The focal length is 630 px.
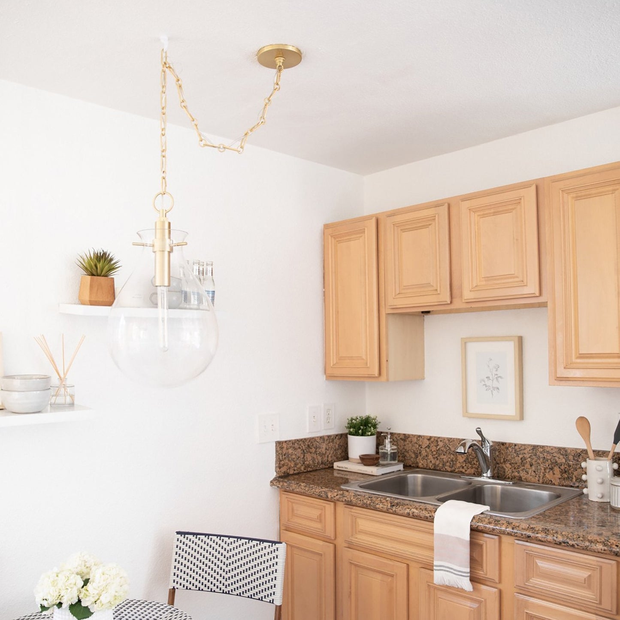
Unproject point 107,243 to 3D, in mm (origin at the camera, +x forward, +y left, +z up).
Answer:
(2381, 767, 254)

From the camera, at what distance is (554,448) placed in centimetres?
257

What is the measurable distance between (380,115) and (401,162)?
0.66m

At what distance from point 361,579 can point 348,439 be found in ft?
2.56

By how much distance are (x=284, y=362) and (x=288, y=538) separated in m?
0.79

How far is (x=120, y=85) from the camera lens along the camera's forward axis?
2211mm

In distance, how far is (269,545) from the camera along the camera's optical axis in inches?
89.0

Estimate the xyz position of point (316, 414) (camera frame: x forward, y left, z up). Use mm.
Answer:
(3055, -31, -508)

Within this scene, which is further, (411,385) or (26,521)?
(411,385)

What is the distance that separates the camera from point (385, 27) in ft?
5.96

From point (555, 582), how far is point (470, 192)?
1652mm

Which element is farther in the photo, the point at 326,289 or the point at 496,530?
the point at 326,289

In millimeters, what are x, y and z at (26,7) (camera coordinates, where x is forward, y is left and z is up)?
(1702, 769, 820)

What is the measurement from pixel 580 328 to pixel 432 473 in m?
1.02

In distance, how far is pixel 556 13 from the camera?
5.76ft

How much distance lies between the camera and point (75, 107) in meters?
2.32

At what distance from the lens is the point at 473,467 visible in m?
2.82

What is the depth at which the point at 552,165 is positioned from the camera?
2.62 m

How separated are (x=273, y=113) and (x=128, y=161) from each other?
601 millimetres

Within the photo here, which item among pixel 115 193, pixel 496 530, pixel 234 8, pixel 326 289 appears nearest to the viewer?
pixel 234 8

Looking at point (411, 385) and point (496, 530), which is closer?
point (496, 530)

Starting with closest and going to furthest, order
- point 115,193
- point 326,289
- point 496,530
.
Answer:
point 496,530
point 115,193
point 326,289

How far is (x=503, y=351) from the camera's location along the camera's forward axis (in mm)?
2750
